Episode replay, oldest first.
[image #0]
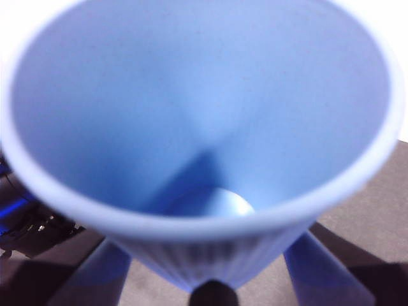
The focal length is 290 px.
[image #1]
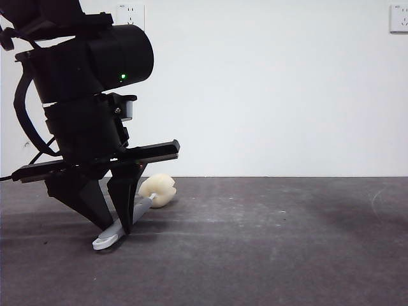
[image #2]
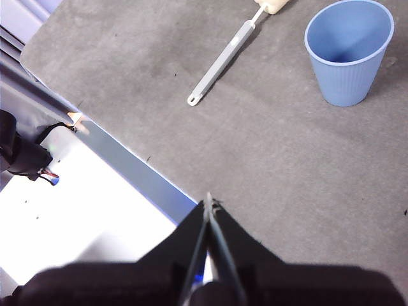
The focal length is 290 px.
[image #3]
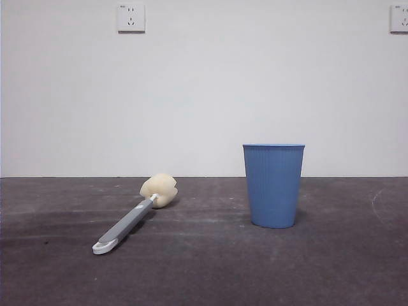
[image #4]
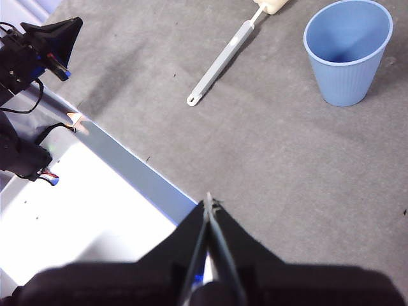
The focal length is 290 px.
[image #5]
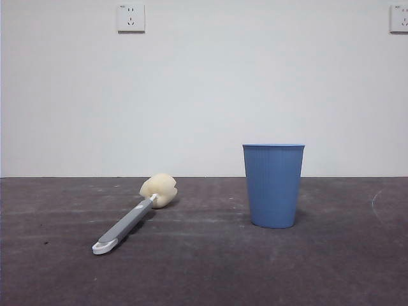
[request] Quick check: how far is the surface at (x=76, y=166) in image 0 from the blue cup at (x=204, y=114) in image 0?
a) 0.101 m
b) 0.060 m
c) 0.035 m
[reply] b)
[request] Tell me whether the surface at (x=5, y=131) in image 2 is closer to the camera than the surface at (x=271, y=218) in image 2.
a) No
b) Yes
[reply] a)
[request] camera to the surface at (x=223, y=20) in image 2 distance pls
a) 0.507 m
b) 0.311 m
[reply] a)
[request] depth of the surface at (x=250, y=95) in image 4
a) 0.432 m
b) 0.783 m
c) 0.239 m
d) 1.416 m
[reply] a)
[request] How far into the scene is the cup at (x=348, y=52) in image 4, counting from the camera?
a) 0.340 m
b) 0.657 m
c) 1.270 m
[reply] a)
